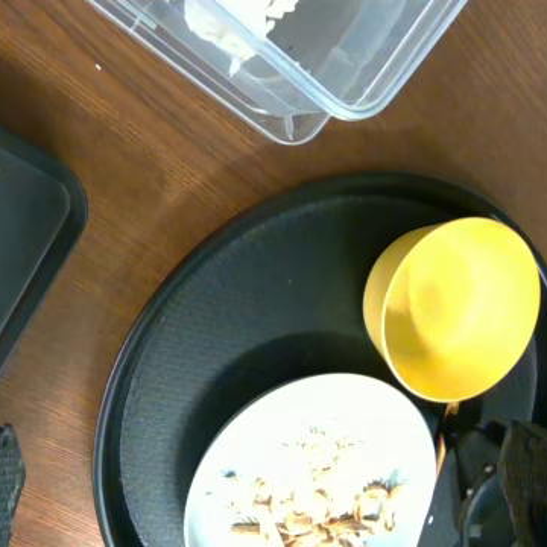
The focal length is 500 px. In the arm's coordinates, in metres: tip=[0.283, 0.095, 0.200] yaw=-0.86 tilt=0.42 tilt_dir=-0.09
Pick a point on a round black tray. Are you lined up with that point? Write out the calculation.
Round black tray: at (249, 324)
Spot straight below the gripper: (155, 273)
Error right in the image ≈ 0.059 m
Error up in the image ≈ -0.036 m
Image right, in the arm's axes = (cos(yaw), sin(yaw)) = (cos(-0.86), sin(-0.86)) = (0.652, -0.758)
Image up, in the arm's axes = (-sin(yaw), cos(yaw)) = (0.758, 0.652)
Move = error right · image right + error up · image up = 0.059 · (0.652, -0.758) + (-0.036) · (0.758, 0.652) = (0.011, -0.068) m
Target = tip + move = (0.283, 0.095) + (0.011, -0.068) = (0.294, 0.027) m
Distance to move = √(0.011² + (-0.068)²) = 0.069 m
Lined up (within 0.02 m)? 0.069 ≥ 0.02, so no
